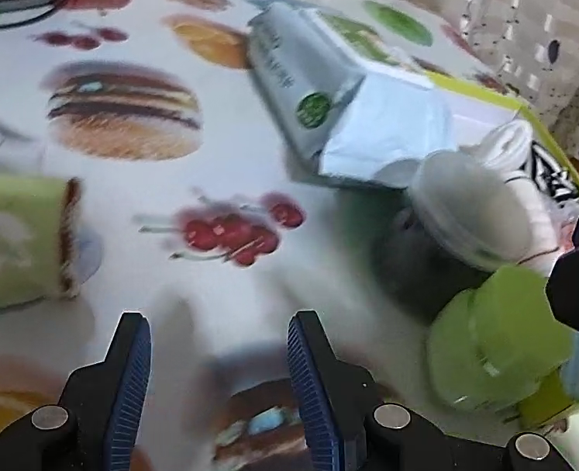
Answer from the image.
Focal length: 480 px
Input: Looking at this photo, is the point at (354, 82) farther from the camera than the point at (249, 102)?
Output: no
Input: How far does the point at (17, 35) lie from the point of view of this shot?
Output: 11 inches
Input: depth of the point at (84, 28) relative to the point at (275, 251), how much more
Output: 3 inches
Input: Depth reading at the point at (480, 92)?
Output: 16 inches
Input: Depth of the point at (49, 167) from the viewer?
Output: 9 inches
